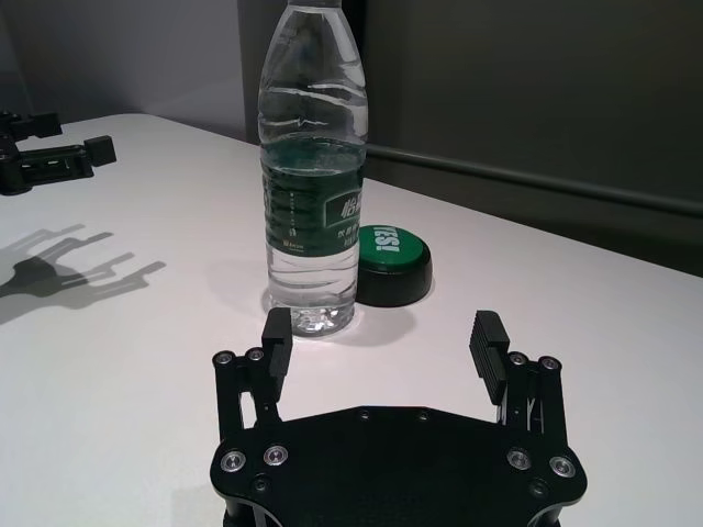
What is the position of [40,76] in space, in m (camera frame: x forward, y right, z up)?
(0.795, -0.582, 0.356)

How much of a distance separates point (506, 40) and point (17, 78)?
88.9 centimetres

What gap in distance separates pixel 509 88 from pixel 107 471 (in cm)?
74.5

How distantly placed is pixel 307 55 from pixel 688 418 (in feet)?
1.015

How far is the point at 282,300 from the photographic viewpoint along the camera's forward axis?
29.5cm

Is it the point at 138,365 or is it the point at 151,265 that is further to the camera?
the point at 151,265

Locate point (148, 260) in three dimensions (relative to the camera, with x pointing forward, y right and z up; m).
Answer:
(0.369, -0.175, 0.006)

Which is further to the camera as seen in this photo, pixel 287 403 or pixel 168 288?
pixel 168 288

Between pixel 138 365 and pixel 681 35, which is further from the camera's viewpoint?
pixel 681 35

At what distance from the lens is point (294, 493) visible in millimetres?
93

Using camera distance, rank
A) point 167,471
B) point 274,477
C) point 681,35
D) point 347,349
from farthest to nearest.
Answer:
point 681,35 → point 347,349 → point 167,471 → point 274,477

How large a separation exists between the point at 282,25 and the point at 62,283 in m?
0.264

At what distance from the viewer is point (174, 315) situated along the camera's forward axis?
31.3cm

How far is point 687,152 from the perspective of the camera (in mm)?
650

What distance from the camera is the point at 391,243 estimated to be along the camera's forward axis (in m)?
0.332

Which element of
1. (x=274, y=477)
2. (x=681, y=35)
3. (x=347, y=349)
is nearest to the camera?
(x=274, y=477)

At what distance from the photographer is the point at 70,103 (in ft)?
2.633

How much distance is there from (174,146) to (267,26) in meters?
0.240

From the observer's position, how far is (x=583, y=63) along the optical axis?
64.9cm

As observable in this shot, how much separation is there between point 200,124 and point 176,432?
607mm

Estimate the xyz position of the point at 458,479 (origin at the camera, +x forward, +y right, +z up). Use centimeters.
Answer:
(9.6, 2.3, -4.7)

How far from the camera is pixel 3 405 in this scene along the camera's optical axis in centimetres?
24.2

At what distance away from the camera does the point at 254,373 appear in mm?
142
